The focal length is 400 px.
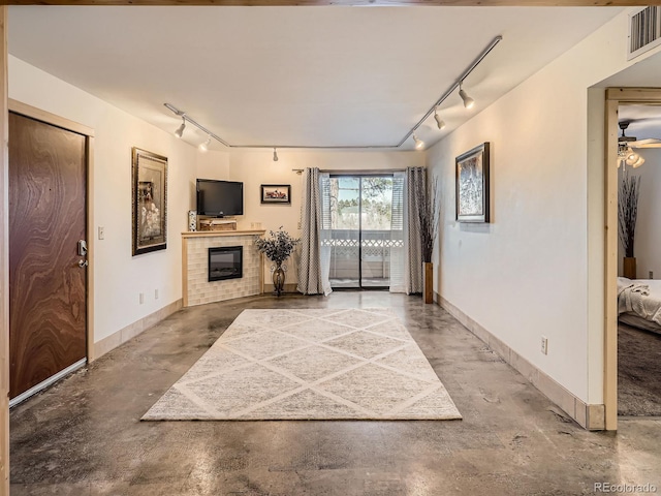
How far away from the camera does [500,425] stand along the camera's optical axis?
2410mm

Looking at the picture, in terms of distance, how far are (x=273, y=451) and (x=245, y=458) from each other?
15cm

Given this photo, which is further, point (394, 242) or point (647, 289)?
point (394, 242)

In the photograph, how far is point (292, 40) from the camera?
8.22 feet

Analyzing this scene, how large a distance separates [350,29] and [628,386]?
321 cm

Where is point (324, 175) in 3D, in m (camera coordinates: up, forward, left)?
(1.28, 6.96, 0.10)

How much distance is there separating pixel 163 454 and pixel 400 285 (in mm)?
5291

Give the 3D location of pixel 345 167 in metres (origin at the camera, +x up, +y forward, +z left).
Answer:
(1.41, 6.95, -0.26)

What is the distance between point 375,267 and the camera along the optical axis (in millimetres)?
7262

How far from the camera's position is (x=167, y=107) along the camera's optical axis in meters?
4.00

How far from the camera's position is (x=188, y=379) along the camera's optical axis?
309cm

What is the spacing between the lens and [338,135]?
5.39 m

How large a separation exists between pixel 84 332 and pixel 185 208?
110 inches

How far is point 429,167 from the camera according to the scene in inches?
261

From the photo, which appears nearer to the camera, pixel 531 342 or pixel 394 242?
pixel 531 342

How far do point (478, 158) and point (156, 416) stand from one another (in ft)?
12.1

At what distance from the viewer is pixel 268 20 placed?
225 cm

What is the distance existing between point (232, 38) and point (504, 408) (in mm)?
2968

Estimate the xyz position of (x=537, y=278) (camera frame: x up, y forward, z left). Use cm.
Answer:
(-23, 302, -158)

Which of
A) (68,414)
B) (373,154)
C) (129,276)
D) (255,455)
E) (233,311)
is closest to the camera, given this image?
(255,455)

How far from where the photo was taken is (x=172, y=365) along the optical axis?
3453mm

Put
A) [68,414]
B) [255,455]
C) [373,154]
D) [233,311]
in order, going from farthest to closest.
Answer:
1. [373,154]
2. [233,311]
3. [68,414]
4. [255,455]

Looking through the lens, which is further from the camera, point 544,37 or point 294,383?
point 294,383
